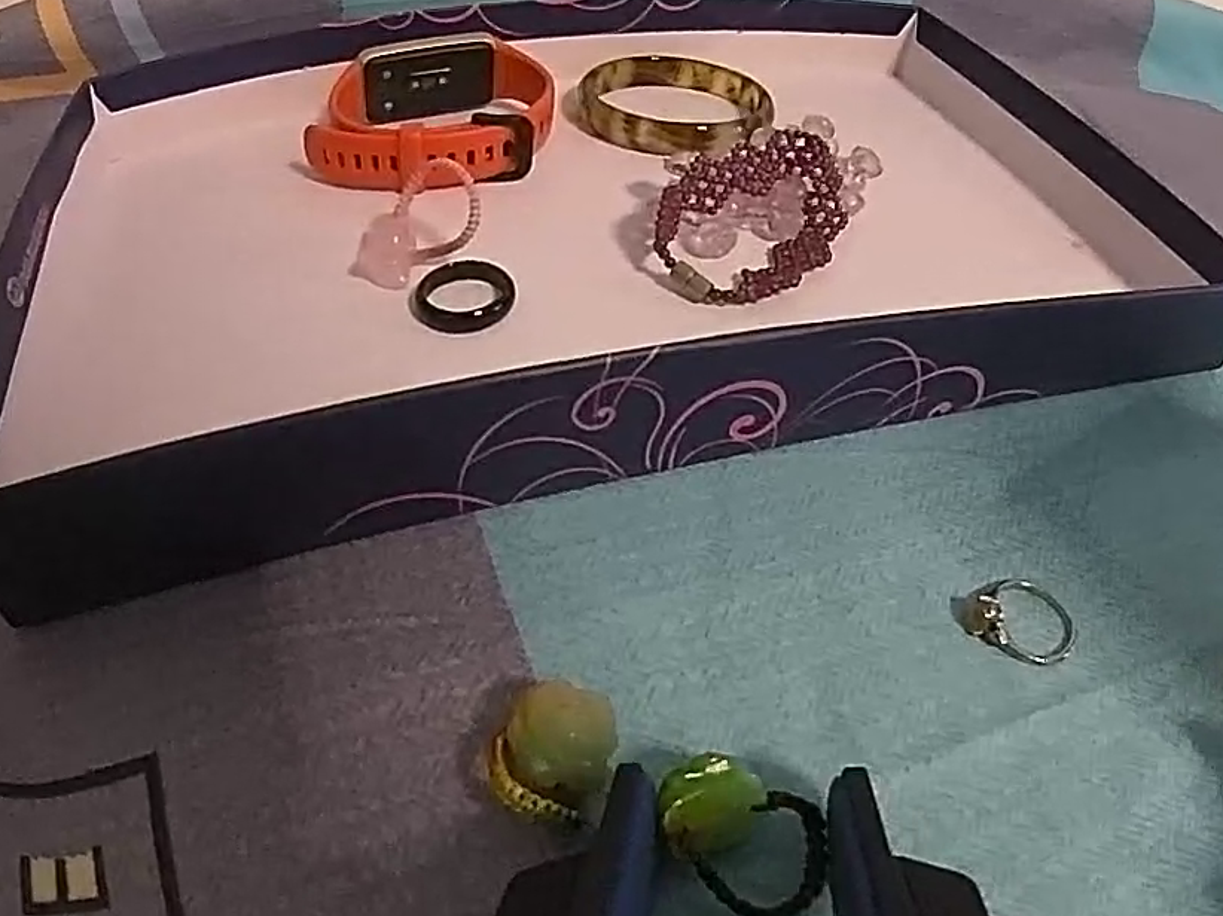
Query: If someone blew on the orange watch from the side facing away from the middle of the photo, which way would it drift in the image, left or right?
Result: right
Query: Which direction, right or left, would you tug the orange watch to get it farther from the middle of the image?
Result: left
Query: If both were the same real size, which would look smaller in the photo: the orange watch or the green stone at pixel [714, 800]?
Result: the orange watch
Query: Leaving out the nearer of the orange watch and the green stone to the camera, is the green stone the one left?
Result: no
